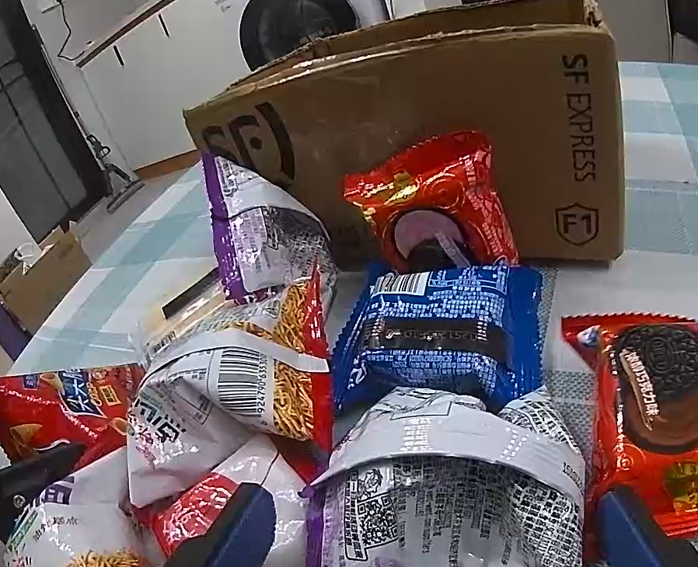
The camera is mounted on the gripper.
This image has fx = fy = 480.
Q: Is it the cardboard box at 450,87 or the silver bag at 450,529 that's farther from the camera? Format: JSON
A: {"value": "cardboard box"}
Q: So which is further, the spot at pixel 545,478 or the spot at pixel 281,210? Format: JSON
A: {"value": "spot at pixel 281,210"}
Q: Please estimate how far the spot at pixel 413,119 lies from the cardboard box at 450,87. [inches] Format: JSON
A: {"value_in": 0.8}
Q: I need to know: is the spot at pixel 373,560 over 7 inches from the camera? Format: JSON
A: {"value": false}
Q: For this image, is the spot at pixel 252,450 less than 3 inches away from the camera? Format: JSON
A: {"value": false}
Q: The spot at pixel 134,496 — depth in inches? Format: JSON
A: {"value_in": 5.8}
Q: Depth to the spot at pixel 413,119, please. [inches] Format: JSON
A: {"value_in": 6.9}
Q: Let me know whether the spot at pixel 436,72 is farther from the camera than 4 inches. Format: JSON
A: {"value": true}
